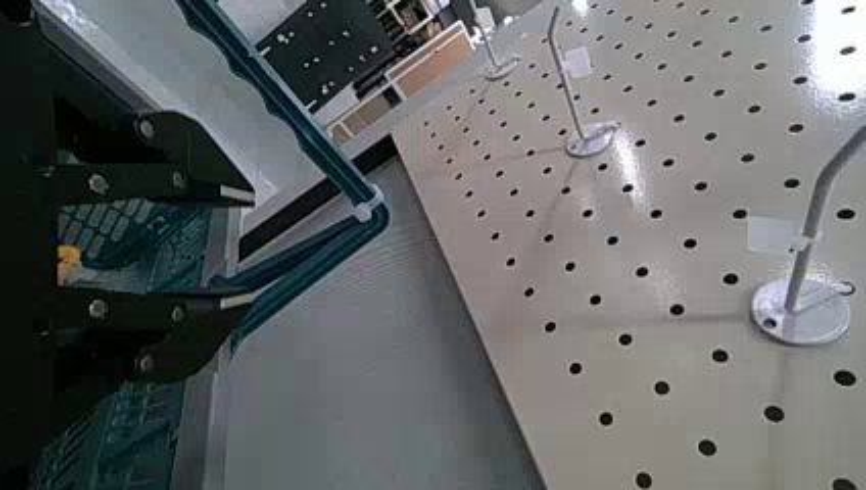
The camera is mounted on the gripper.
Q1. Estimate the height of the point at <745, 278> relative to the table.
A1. 27 mm

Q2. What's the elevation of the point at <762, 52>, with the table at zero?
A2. 27 mm

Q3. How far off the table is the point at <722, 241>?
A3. 27 mm

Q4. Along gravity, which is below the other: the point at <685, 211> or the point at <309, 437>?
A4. the point at <309, 437>

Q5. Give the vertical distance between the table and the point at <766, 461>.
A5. 27 mm

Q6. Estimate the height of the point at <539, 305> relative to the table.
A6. 27 mm

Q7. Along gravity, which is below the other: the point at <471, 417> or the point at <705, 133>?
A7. the point at <471, 417>

